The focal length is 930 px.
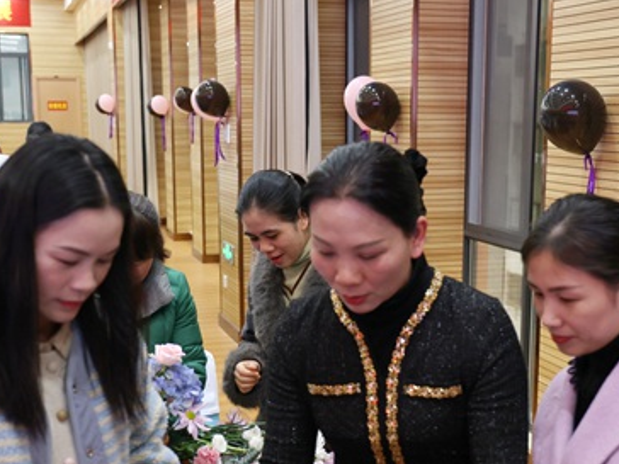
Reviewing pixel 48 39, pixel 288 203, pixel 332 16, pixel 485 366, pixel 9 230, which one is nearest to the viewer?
pixel 9 230

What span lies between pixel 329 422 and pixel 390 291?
24 centimetres

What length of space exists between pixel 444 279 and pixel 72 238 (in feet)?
2.04

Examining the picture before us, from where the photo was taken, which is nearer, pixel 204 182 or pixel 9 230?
pixel 9 230

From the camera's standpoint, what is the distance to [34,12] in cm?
2031

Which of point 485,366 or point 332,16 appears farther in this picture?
point 332,16

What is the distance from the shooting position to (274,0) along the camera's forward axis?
21.7 ft

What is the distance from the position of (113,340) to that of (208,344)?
6.23m

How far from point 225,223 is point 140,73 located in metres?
6.67

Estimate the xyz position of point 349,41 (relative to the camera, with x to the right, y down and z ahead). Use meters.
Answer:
(0.30, -1.36, 6.85)

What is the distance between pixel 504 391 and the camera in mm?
1437

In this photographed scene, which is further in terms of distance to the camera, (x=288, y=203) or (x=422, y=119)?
(x=422, y=119)

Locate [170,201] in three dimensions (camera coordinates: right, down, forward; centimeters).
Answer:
(-195, -41, 1336)

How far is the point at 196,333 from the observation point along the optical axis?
3008 mm

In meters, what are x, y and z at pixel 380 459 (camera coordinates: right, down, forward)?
(0.12, 0.37, 1.49)

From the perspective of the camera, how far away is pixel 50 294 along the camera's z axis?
3.99 feet

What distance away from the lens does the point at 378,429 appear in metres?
1.47

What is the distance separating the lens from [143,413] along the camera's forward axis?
141 cm

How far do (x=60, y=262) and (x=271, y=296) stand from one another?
160 centimetres

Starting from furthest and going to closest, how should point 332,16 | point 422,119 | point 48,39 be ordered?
point 48,39, point 332,16, point 422,119

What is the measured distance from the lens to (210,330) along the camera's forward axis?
26.3 ft

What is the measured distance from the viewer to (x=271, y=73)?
6707mm

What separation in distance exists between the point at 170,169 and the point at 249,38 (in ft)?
20.3
